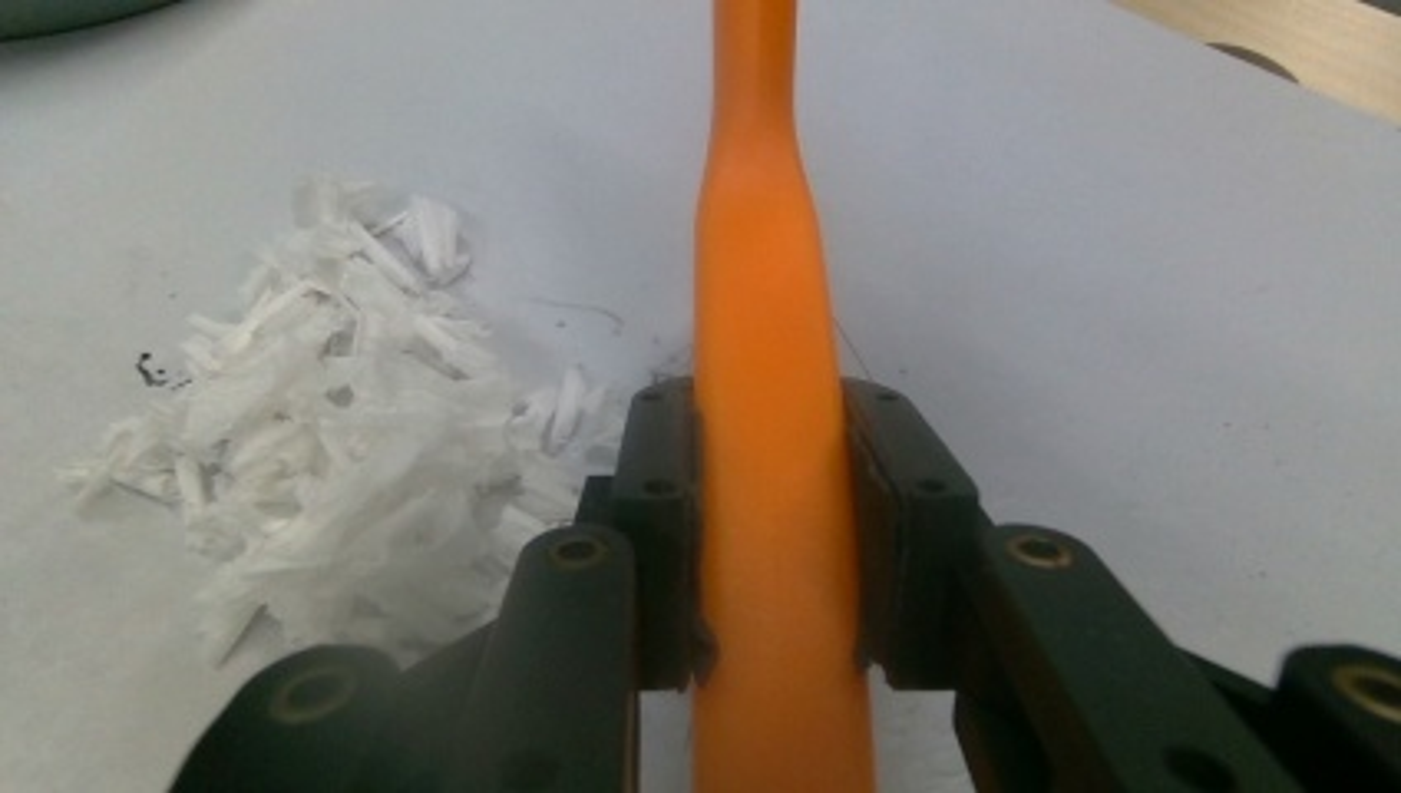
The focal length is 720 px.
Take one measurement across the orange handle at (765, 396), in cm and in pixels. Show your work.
Real span ≈ 1.9 cm
Edges: (698, 396), (840, 396)
Span in pixels = 840 − 698 = 142 px
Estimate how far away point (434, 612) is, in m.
0.154
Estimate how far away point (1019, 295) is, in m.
0.197
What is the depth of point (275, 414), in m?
0.174
